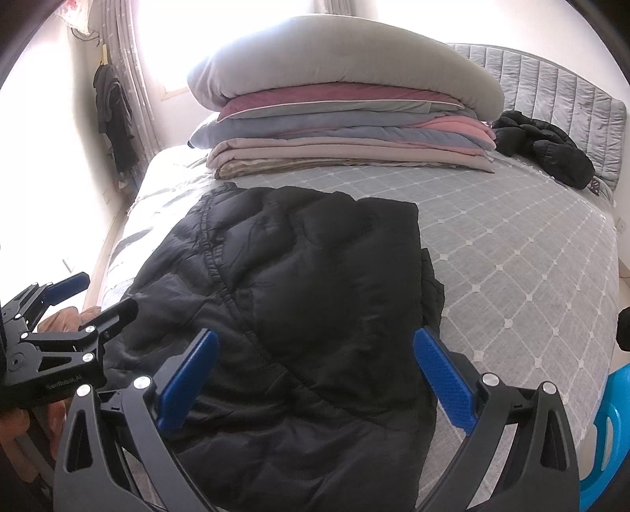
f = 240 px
### camera distance: the spot at pixel 220,406 less than the spot at pixel 204,181? Answer yes or no.
Yes

### whether the spot at pixel 393,90 is farther from the viewer than the spot at pixel 316,318
Answer yes or no.
Yes

### Which one is closer up, the spot at pixel 243,195 or the spot at pixel 334,384?
The spot at pixel 334,384

### How far off is the spot at pixel 158,339 from whoever took this picture?
Approximately 14.7 centimeters

### What is the true 3D distance from the spot at pixel 204,181 to the spot at pixel 220,406?
Approximately 69.6 centimeters

### How far apart, point to point, are the spot at pixel 316,318 and the spot at pixel 158,339?
Approximately 12.1 centimeters

### Find the distance between the spot at pixel 243,195 and the spot at pixel 334,384.
Approximately 22.9 centimeters

